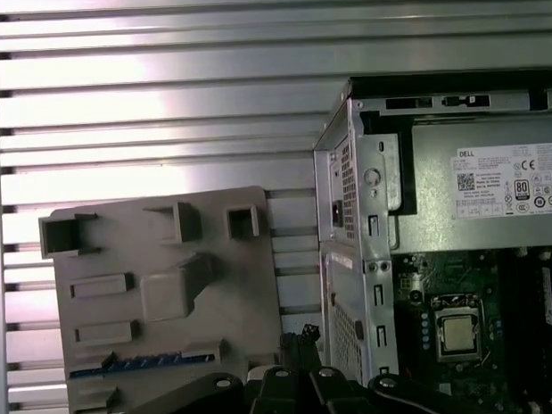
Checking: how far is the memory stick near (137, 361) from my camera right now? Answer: 33.3 cm.
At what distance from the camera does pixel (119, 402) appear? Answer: 34.4 cm.
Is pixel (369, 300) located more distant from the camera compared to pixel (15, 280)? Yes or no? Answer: No.
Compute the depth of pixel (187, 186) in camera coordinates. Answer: 36.1 cm.
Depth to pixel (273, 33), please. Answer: 37.0 cm.
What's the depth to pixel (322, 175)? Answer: 35.5 cm.
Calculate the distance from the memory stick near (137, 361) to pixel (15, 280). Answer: 15.3 cm.
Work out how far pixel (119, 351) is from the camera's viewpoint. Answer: 34.6 cm.
